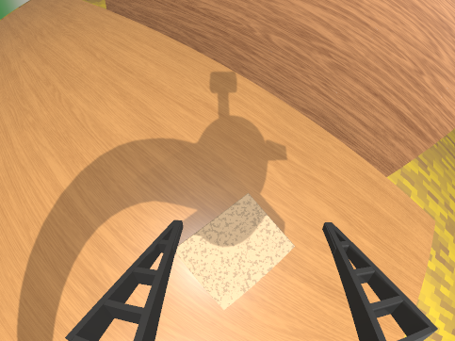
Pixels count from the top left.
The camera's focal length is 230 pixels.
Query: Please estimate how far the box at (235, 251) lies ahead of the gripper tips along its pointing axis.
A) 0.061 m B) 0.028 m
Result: A) 0.061 m
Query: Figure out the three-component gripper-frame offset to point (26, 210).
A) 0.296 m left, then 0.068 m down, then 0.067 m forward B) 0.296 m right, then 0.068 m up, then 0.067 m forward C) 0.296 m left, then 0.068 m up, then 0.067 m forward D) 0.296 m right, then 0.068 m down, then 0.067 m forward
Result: A) 0.296 m left, then 0.068 m down, then 0.067 m forward
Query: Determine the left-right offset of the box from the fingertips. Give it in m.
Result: 0.013 m left.
